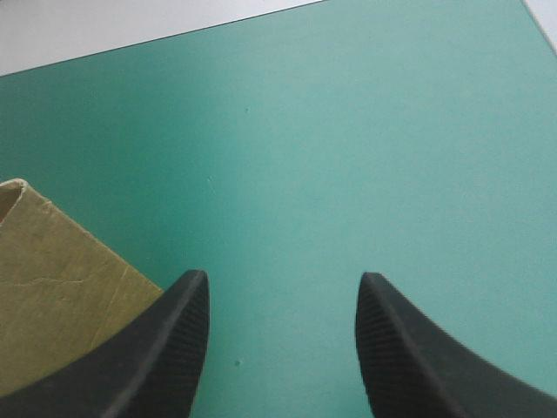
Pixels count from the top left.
Question: What distance separates the teal-green cover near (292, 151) from the camera?
A) 10.8 inches
B) 4.6 inches
C) 7.0 inches
D) 16.6 inches
Answer: D)

Question: Tell me which way, left or right, the TCP should go for the teal-green cover.
A) left
B) right
Answer: B)

